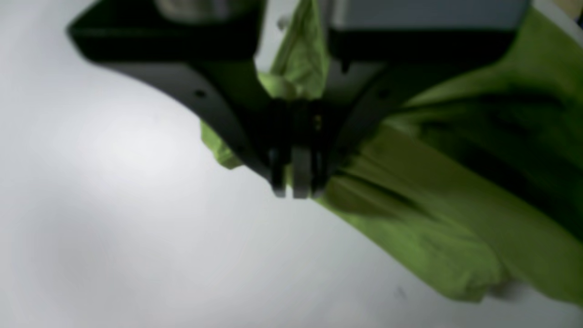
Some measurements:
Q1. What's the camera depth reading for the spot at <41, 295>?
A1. About 0.193 m from the camera.

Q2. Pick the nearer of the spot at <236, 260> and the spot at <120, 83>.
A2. Looks like the spot at <236, 260>.

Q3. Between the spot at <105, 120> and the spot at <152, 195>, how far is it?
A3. They're about 0.078 m apart.

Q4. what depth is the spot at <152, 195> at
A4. 0.199 m or so.

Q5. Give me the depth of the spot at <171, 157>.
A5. Approximately 0.202 m.

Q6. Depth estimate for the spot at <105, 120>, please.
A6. Approximately 0.211 m.

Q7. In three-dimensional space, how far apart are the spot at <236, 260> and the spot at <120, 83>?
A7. Roughly 0.181 m in a straight line.

